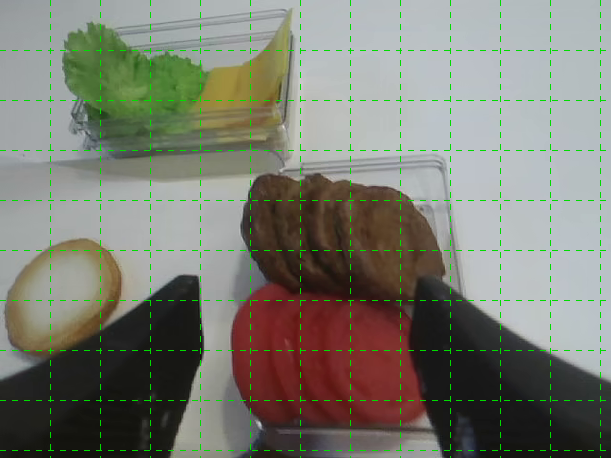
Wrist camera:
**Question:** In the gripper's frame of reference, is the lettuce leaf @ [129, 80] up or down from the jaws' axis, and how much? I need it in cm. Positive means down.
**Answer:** -2.1

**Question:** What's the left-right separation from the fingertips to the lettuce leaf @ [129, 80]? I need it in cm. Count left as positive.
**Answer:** 17.3

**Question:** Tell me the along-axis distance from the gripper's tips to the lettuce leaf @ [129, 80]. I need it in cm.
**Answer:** 37.4

